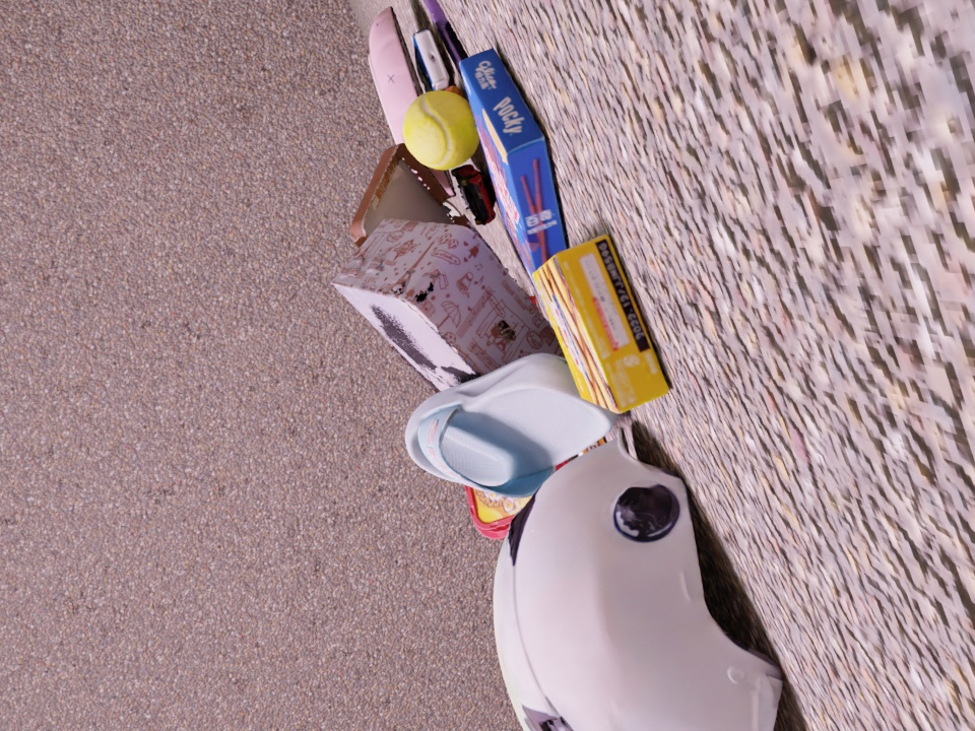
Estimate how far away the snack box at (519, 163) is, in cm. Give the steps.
Opposite edges: (485, 50), (547, 260)
True size ≈ 14.0 cm
Apparent size = √((547 − 485)² + (260 − 50)²) = 219 px
Focal length ≈ 930 px
Depth = focal length × true size ÷ apparent size = 930 × 14.0 ÷ 219 = 59.5 cm
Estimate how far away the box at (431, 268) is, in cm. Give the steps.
Opposite edges: (391, 146), (554, 353)
True size ≈ 23.0 cm
Apparent size = √((554 − 391)² + (353 − 146)²) = 263 px
Depth = focal length × true size ÷ apparent size = 930 × 23.0 ÷ 263 = 81.3 cm
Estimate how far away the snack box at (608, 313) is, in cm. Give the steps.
Opposite edges: (564, 250), (632, 409)
True size ≈ 9.8 cm
Apparent size = √((632 − 564)² + (409 − 250)²) = 173 px
Depth = focal length × true size ÷ apparent size = 930 × 9.8 ÷ 173 = 52.7 cm
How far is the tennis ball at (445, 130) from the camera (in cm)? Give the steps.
Opposite edges: (442, 90), (442, 170)
True size ≈ 6.8 cm
Apparent size = 170 − 90 = 80 px
Depth = focal length × true size ÷ apparent size = 930 × 6.8 ÷ 80 = 79.0 cm
